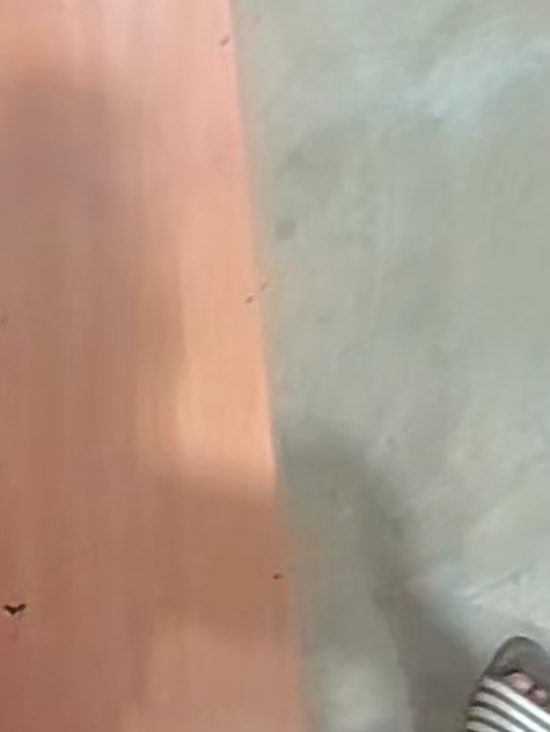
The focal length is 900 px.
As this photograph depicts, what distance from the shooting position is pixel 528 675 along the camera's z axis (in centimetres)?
107.2

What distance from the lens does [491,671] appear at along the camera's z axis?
3.565 ft

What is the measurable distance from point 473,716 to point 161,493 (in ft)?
1.587

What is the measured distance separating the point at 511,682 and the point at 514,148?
0.664 metres

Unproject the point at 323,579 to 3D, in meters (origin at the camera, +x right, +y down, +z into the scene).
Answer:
(0.063, 0.266, 1.120)

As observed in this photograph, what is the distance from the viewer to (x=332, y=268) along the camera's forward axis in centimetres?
113.7

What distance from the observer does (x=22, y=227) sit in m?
0.958

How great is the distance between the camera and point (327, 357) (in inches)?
44.77

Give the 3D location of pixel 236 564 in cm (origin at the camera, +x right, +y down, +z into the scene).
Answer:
(-3.6, 20.3, 92.7)

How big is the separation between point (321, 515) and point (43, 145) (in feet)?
1.754

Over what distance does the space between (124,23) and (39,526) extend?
1.705ft

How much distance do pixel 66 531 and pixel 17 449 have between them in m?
0.096

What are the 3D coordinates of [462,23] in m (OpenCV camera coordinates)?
(0.235, -0.425, 1.109)

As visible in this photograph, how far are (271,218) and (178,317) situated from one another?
254 mm

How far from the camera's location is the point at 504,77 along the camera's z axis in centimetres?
113.2

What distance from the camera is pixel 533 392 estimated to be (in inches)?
43.86

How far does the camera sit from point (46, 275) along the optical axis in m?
0.953

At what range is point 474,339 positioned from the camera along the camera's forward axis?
111.7 cm
